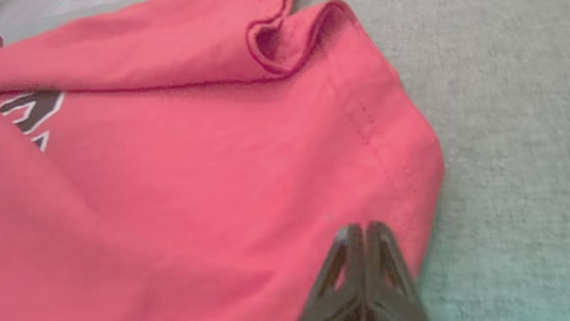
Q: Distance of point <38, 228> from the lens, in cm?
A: 14.3 cm.
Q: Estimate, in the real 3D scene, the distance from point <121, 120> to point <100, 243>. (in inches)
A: 2.8 in.
